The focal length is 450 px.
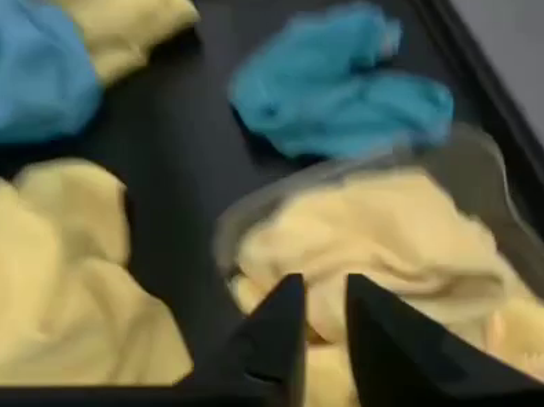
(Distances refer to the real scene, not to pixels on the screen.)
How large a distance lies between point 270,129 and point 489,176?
18.5 cm

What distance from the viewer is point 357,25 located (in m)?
0.37

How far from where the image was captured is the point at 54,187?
341 millimetres

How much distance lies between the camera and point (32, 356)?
9.86 inches

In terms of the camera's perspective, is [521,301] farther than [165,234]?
No

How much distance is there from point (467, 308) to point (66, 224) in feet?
0.83

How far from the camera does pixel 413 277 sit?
20.9 centimetres

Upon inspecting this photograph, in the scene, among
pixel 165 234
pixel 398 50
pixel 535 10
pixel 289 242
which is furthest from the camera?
pixel 535 10

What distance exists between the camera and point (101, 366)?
0.28 meters

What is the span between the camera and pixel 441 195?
235mm

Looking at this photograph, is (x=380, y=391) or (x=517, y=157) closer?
(x=380, y=391)

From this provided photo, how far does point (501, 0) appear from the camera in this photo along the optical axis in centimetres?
170.2

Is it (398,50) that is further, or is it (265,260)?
(398,50)

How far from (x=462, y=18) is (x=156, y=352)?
15.86 inches

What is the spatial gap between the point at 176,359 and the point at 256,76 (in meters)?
0.23

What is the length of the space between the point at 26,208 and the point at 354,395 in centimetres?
23.1

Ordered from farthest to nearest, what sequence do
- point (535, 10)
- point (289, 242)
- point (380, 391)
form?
1. point (535, 10)
2. point (289, 242)
3. point (380, 391)

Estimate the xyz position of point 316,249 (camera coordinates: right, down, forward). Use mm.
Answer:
(23, 24, 229)

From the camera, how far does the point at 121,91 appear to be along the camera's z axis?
1.403 ft

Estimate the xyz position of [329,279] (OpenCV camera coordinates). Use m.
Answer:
(0.029, 0.038, 0.222)

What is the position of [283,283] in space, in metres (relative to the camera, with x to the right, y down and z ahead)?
(0.002, 0.018, 0.098)

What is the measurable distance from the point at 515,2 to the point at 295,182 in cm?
178.1

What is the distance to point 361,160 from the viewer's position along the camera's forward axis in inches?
14.66
